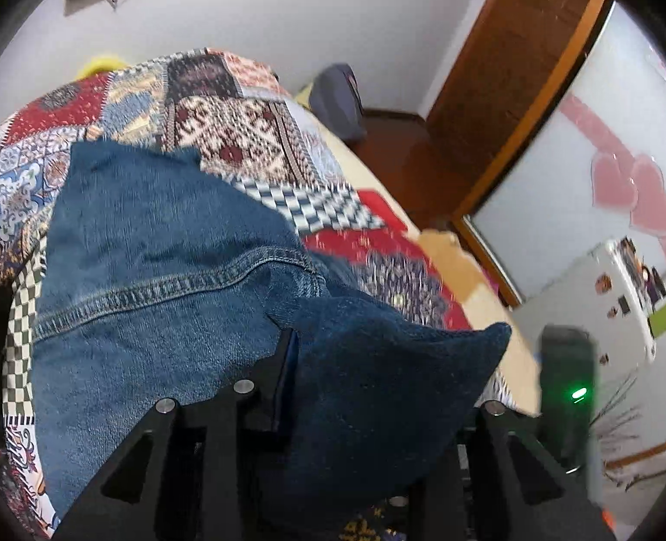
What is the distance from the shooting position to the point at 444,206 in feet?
4.163

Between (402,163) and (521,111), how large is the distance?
85.7cm

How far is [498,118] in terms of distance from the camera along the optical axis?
1.218 m

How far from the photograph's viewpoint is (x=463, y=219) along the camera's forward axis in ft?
3.545

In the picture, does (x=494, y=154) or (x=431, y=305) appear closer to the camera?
(x=431, y=305)

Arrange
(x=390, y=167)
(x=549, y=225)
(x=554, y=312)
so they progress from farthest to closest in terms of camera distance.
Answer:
(x=390, y=167) > (x=549, y=225) > (x=554, y=312)

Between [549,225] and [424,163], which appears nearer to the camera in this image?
[549,225]

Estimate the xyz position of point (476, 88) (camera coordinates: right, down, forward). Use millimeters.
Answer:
(946, -1198, 1255)

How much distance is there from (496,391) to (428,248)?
0.188 metres

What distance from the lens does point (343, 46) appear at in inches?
42.09

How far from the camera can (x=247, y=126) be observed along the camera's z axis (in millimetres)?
363

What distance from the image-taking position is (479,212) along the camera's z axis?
103.3 cm

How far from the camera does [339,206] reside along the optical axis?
345 millimetres

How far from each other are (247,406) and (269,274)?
0.306ft

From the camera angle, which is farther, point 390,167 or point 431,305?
point 390,167

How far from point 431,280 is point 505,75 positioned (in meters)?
1.706

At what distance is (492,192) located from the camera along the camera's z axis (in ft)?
3.091

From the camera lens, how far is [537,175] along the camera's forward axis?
736 mm

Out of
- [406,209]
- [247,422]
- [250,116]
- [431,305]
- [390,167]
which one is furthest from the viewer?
[390,167]

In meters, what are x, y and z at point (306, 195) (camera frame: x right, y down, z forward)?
(-0.032, -0.093, 0.318)

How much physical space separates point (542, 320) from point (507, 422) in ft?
2.642

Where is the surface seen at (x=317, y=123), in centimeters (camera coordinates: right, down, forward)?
(-3.0, -28.3, 45.6)

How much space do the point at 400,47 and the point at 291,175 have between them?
155.0 centimetres
